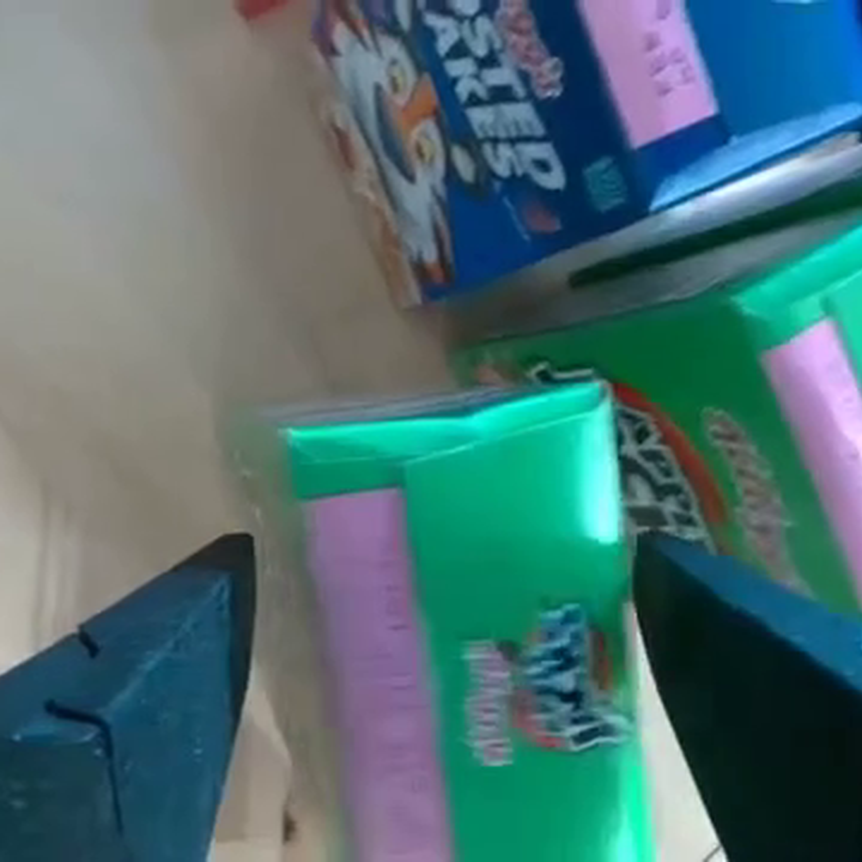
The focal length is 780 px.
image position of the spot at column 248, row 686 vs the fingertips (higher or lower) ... lower
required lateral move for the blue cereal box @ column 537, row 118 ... right
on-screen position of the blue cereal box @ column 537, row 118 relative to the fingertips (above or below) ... above
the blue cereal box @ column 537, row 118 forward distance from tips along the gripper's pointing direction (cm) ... 3.8
